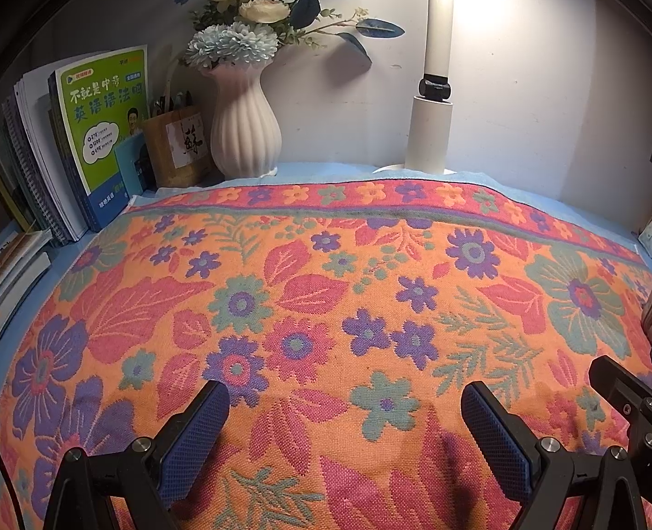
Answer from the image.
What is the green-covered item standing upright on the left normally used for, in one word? Reading
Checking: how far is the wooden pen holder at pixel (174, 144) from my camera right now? Its depth is about 13.0 inches.
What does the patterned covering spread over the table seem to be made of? It seems to be made of woven fabric.
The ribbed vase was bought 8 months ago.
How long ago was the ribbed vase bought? 8 months ago
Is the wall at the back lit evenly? No, it is brightest near the top and darker toward the sides.
